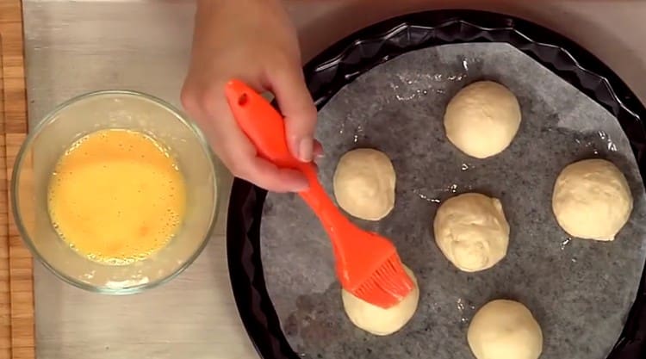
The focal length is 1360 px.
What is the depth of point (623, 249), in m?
0.885
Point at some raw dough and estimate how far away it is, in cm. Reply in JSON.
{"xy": [592, 200], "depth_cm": 87.1}
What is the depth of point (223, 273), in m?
0.901
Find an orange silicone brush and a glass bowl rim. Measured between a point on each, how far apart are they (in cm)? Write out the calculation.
Orange silicone brush: pixel (348, 240), depth ~ 82.6 cm
Glass bowl rim: pixel (47, 122), depth ~ 87.6 cm
Gap in the image plane ~ 20.7 cm
Depth gap = 87.6 - 82.6 = 5.0 cm
Distance = sqrt(gap in the image plane**2 + depth gap**2) = sqrt(20.7**2 + 5.0**2) = 21.3 cm
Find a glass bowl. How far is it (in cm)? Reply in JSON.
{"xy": [114, 118], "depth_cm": 89.2}
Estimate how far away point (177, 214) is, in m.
0.881
